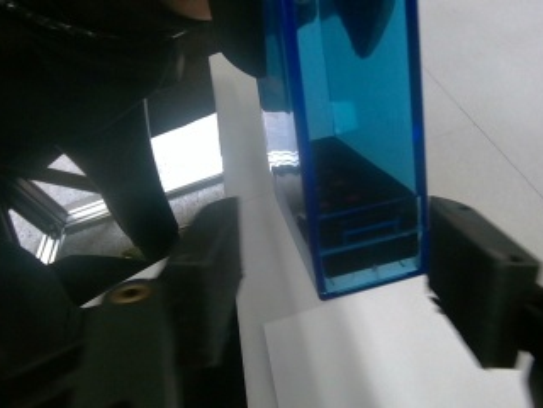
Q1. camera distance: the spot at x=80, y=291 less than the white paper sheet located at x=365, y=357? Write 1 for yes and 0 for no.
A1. 0

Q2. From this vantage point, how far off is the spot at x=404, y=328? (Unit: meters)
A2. 0.189 m.

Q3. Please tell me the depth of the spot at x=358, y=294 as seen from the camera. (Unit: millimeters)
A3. 209 mm.

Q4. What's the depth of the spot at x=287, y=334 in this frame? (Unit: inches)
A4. 8.2 in.

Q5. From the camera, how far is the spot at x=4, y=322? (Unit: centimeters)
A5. 25.4 cm.

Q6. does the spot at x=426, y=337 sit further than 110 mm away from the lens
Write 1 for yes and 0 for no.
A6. 1

